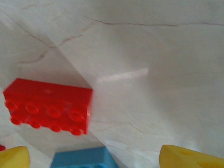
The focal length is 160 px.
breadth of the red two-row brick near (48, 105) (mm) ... 34
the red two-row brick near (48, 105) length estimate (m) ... 0.061
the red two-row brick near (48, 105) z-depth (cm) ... 11.1
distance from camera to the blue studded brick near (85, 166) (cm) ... 15.4
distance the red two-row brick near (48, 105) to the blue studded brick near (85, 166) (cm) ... 8.0
